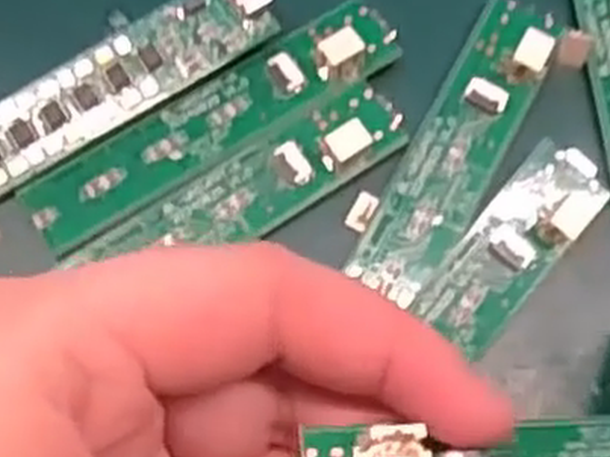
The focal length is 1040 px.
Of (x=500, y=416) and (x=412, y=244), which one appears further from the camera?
(x=412, y=244)

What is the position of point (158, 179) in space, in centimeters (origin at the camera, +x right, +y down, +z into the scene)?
(-3.0, -1.0, 21.0)

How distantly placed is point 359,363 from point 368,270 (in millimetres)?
65

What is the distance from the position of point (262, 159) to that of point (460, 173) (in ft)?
0.133

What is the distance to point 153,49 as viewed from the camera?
0.212m

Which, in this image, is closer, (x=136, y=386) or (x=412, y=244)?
(x=136, y=386)

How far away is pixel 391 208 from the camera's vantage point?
211 millimetres

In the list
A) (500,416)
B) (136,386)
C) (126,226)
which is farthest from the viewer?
(126,226)

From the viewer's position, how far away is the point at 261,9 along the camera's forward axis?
21.4cm

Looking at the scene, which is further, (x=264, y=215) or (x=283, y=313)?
(x=264, y=215)

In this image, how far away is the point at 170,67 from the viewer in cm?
21.3

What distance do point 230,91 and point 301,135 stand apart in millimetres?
18

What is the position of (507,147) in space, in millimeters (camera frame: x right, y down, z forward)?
(41, -17, 216)

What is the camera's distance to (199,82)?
0.214m

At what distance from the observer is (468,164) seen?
21.4cm

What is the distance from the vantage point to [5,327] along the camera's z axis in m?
0.121

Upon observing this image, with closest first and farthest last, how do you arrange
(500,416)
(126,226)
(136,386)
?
(136,386) < (500,416) < (126,226)

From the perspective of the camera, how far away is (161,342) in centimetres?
13.1

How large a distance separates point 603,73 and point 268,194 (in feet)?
0.247

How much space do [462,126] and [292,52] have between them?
38 mm

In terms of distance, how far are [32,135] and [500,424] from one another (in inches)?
4.45

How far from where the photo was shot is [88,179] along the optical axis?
0.209 meters

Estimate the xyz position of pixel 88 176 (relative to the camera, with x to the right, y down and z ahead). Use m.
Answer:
(-0.044, -0.011, 0.209)
